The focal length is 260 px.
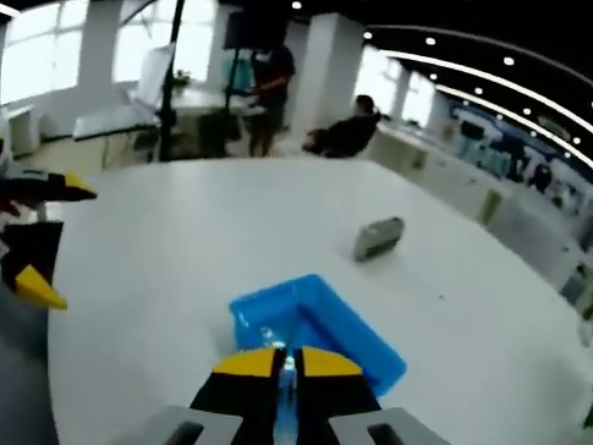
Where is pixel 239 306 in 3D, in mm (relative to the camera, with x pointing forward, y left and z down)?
(260, 60, 89)

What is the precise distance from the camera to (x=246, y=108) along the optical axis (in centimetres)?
202.2

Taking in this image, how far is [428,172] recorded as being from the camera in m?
2.405

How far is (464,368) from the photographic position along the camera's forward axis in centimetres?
28.0

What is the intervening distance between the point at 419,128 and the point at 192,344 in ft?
18.694

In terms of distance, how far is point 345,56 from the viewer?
3.319m

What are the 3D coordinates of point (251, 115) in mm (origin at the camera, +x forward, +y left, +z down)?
(2209, 409, -983)

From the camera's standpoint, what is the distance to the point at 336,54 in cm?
321.6

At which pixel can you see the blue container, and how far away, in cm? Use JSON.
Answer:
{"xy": [313, 325], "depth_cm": 31.3}

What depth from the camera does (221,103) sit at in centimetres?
203.2

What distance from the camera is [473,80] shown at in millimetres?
3879

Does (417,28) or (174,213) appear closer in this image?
(174,213)

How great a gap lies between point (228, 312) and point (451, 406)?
324mm

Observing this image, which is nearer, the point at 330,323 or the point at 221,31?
the point at 330,323

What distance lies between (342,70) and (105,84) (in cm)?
361.9

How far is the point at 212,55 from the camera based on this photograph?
3.333 m

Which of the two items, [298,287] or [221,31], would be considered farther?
[221,31]

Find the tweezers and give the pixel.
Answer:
[285,389]

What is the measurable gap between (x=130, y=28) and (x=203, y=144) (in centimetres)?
237.8
